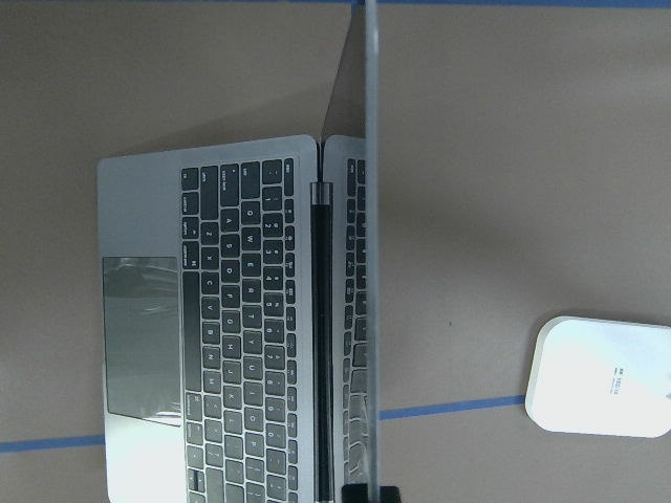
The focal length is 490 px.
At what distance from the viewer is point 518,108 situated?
0.465 m

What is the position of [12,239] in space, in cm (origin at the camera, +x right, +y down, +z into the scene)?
(-28.3, -1.2, 42.4)

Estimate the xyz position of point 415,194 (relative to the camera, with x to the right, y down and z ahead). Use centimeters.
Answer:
(7.6, -5.6, 46.3)

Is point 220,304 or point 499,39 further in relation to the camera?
point 499,39

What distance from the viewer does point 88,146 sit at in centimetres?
42.3

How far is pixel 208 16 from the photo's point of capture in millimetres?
422

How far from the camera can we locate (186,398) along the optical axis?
389 mm

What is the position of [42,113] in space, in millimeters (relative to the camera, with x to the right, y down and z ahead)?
(-251, -120, 415)

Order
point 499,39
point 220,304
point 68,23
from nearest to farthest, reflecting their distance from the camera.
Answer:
point 220,304 → point 68,23 → point 499,39

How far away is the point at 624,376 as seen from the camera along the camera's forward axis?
1.638ft

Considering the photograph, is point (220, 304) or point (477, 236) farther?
point (477, 236)

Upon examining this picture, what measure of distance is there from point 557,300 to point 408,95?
0.831 ft

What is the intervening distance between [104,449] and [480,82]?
1.619 feet

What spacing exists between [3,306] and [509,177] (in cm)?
48.0

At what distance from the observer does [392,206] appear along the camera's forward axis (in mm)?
461

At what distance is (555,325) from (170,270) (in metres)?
0.372

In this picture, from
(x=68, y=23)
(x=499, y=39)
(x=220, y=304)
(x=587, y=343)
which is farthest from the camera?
(x=587, y=343)

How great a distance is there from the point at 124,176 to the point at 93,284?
103mm

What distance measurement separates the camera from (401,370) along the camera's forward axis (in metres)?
0.480

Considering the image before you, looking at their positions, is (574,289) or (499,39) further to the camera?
(574,289)

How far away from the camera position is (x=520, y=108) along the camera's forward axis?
46.5cm

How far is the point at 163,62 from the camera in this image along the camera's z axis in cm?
42.2

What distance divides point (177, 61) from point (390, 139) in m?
0.201
